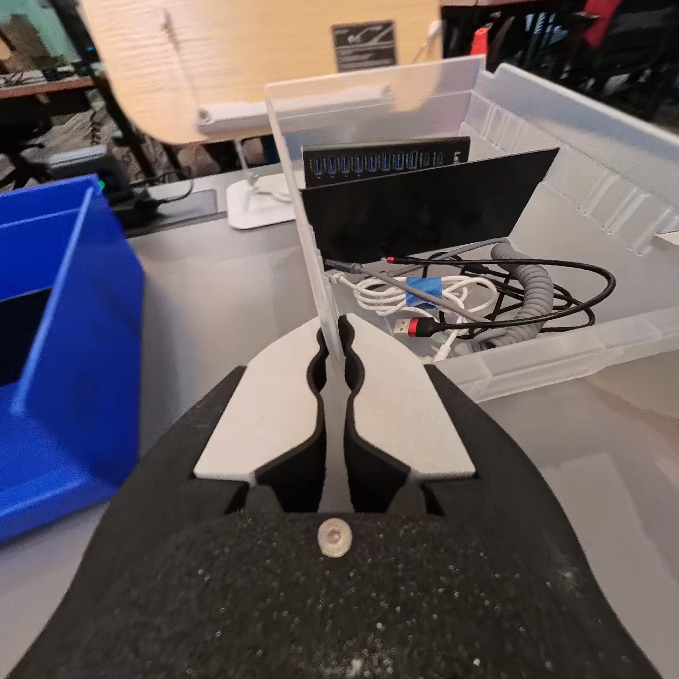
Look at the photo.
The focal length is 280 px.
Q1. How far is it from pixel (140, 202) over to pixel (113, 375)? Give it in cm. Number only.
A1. 35.7

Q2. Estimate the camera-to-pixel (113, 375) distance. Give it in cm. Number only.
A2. 19.9

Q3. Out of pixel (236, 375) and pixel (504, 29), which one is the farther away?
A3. pixel (504, 29)

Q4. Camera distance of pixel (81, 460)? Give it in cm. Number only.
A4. 14.1

